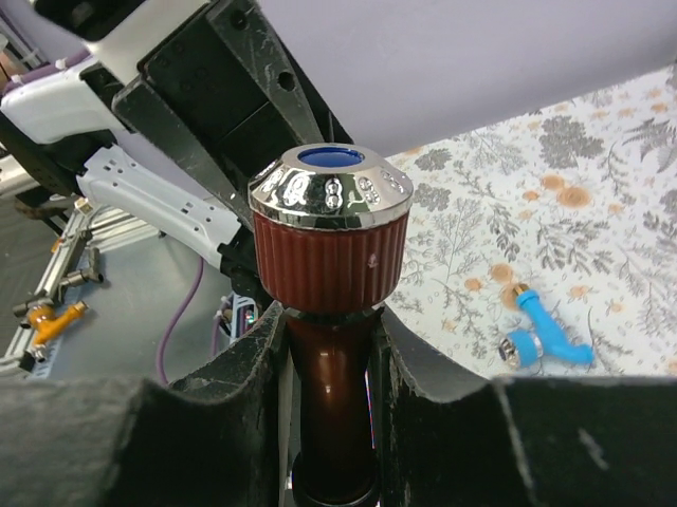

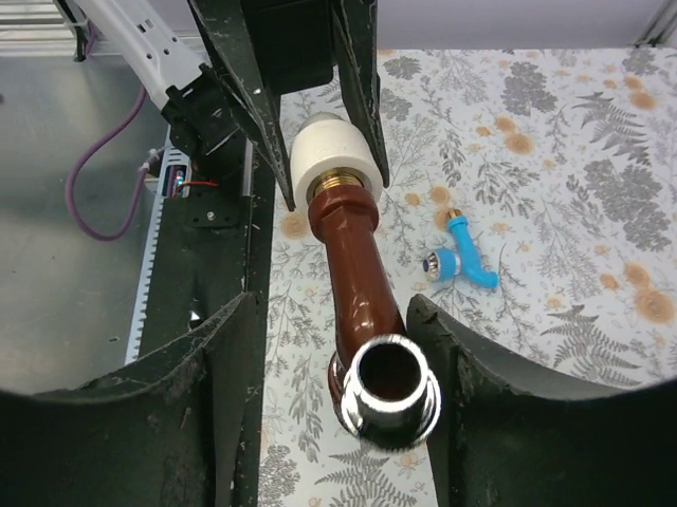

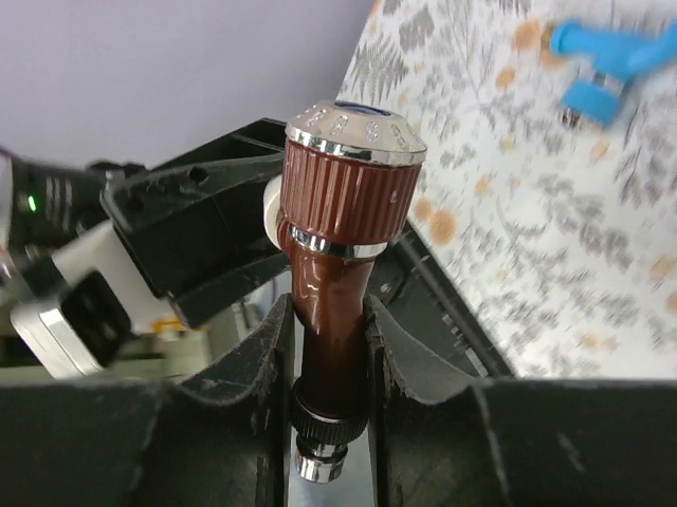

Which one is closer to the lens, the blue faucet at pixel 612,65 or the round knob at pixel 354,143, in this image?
the round knob
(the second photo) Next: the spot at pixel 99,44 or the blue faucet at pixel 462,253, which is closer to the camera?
the blue faucet at pixel 462,253
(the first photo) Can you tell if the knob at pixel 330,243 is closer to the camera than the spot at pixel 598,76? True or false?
true
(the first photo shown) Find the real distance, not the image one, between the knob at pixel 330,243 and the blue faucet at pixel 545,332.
16.8 inches
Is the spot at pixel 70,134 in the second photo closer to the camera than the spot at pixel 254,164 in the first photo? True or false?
false
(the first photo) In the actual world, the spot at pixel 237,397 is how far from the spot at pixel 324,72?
27.9 inches
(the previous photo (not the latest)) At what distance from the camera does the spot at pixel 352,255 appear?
5.3 inches
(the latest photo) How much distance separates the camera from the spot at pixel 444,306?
17.9 inches
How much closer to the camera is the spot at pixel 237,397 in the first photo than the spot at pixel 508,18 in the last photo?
13.4 inches
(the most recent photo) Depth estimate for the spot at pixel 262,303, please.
37.4 inches
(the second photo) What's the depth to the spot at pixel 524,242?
21.1 inches
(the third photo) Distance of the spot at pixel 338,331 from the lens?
4.6 inches
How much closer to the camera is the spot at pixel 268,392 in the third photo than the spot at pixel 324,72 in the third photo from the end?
24.2 inches
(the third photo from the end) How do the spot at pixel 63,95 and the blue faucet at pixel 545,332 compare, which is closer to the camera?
the spot at pixel 63,95
